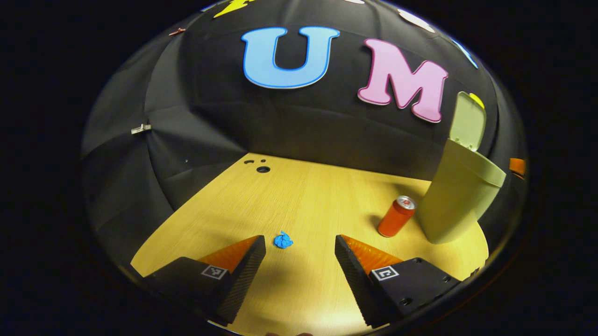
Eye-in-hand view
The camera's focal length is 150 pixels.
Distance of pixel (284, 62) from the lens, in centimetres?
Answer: 35.1 centimetres
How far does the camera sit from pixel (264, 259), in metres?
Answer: 0.240 metres
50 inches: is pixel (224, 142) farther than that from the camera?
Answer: no
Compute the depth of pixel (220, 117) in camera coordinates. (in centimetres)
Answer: 51.3 centimetres
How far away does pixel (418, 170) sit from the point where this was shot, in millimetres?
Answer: 506 millimetres
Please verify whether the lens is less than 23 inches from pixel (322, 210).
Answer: yes
